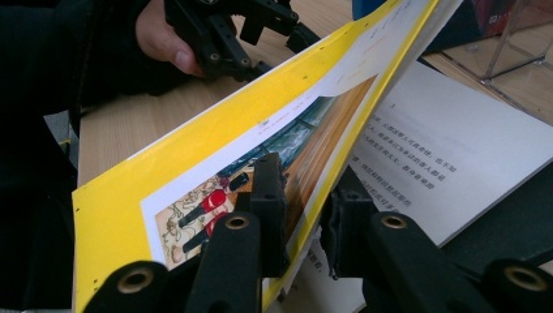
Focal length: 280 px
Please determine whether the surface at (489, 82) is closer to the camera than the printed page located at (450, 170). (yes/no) No.
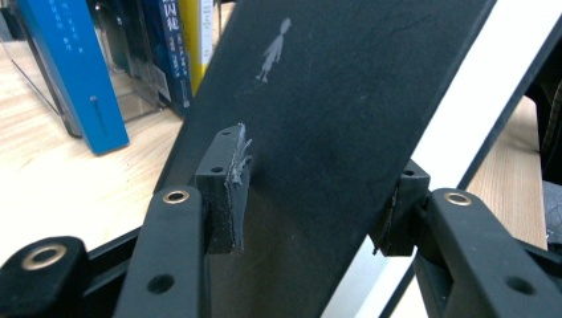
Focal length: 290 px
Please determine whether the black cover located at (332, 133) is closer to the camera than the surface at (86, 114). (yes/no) Yes.
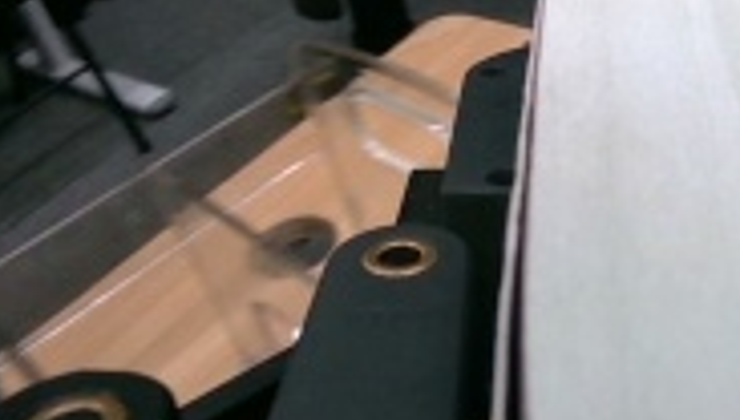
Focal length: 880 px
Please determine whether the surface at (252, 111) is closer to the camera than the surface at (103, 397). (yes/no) No.
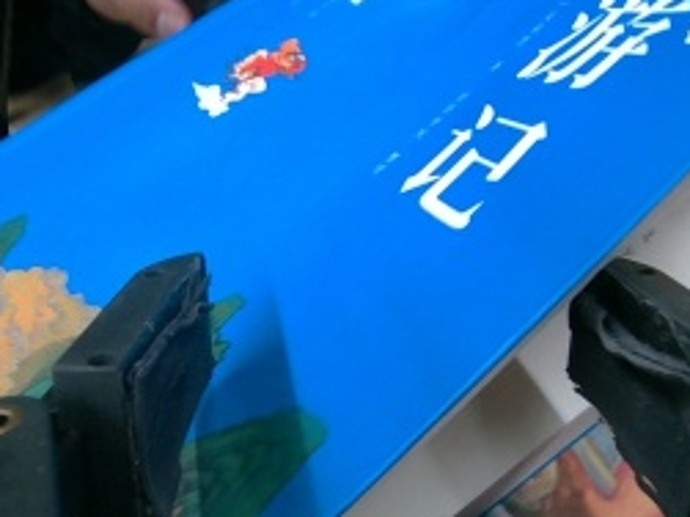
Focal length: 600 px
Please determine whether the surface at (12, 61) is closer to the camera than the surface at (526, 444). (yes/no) No.
